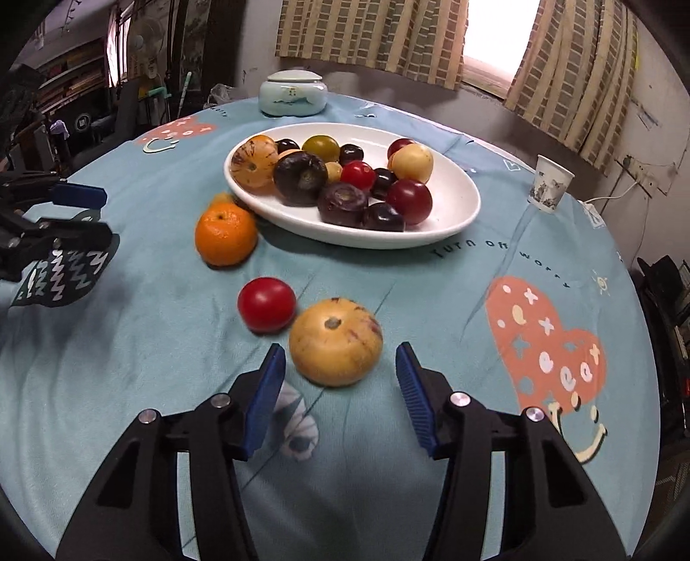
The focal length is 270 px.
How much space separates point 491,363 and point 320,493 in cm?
12.7

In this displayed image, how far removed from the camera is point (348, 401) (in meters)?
0.126

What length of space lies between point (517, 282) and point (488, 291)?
0.143 feet

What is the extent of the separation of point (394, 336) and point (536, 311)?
13.5 cm

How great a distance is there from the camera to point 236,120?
0.384 m

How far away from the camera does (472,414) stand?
65 millimetres

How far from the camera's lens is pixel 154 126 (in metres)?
1.729

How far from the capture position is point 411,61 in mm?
699

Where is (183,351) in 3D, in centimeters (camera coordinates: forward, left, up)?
(12.7, 8.9, -3.9)

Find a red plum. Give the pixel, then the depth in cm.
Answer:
(266, 304), 13.2 cm

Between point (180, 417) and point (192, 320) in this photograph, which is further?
point (192, 320)

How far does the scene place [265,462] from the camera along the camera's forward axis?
0.327 feet

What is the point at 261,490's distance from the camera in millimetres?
90

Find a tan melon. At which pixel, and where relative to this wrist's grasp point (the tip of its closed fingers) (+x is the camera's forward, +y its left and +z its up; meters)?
(335,342), offset (-0.014, 0.004, 0.010)

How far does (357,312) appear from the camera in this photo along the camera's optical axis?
0.412 feet

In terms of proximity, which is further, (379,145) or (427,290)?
(379,145)

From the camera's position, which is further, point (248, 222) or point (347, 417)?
point (248, 222)

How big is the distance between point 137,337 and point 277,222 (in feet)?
0.392

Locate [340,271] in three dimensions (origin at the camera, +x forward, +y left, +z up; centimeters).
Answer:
(17.5, 0.1, 0.7)
